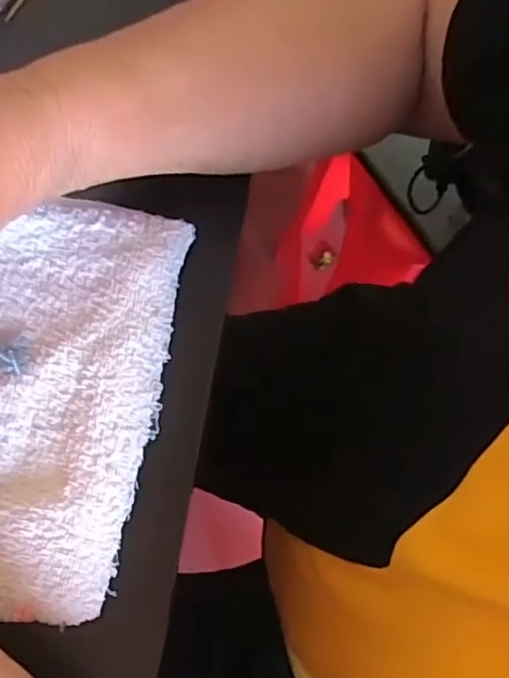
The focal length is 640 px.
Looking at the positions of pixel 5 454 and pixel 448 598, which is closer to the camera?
pixel 448 598

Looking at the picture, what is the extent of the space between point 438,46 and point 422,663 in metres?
0.263

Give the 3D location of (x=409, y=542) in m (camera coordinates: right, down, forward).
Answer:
(0.060, 0.084, 0.254)

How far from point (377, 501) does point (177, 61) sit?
1.066 ft

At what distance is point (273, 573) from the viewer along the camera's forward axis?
1.220 ft

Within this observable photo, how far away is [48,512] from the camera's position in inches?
9.67

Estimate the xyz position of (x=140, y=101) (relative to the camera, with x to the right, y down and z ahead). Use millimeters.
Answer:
(-47, -89, 266)

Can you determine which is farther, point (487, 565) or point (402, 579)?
point (402, 579)

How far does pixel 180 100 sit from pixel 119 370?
11.2 cm

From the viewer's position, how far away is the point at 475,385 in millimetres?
456

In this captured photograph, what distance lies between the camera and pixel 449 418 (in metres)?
0.464

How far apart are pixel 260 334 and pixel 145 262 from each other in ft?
0.766

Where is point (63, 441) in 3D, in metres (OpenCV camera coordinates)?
(-0.084, 0.046, 0.264)

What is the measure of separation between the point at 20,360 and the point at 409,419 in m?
0.294

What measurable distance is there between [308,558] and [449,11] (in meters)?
0.254

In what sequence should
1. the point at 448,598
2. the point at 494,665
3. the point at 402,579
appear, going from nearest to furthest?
1. the point at 494,665
2. the point at 448,598
3. the point at 402,579

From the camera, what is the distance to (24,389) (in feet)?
0.889

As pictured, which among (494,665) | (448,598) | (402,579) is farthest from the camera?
(402,579)

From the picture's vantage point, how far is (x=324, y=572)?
12.11 inches

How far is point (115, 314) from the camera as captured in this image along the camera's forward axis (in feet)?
0.926

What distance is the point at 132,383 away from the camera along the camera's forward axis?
0.274 metres

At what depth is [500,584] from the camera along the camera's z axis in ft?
0.697
